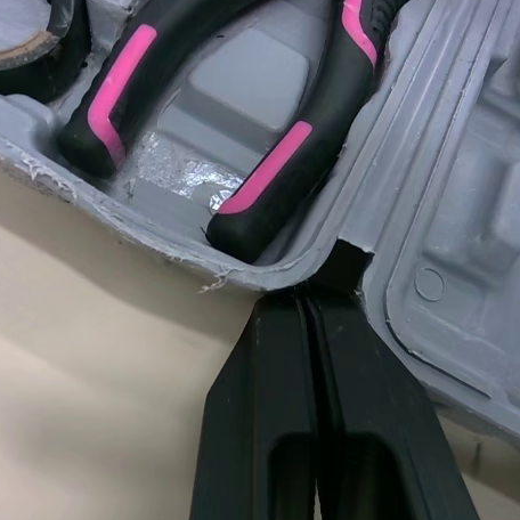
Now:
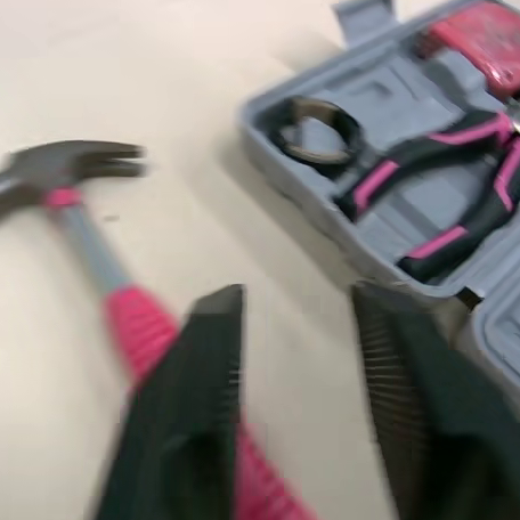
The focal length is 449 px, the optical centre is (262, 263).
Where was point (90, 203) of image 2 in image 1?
out of view
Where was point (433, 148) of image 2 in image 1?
out of view
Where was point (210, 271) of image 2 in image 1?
out of view
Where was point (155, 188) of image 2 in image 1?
out of view
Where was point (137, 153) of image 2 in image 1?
out of view
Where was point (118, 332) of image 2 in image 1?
out of view
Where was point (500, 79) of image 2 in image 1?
out of view
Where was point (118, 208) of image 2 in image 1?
out of view
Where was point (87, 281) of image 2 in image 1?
out of view
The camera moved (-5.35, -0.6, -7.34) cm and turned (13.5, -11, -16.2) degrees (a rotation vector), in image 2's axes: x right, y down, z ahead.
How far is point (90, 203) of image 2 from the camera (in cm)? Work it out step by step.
In image 1: out of view, so can't triangulate
Depth by eye ≈ 20.2 cm
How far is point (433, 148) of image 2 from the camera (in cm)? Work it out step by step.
In image 1: out of view, so can't triangulate
Depth by eye ≈ 20.1 cm
